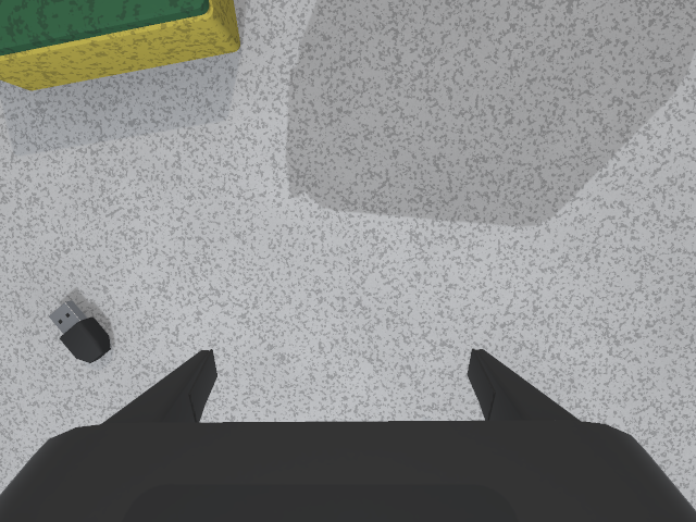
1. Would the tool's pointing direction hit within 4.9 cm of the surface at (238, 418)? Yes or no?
No.
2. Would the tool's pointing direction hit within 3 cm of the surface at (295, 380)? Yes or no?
No.
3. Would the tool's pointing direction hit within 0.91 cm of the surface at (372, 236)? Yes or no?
No.
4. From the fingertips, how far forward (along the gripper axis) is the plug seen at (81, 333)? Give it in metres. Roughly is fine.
0.06 m.
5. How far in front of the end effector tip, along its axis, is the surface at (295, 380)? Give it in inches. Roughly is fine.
2 in.
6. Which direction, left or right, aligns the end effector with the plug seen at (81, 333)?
Left.
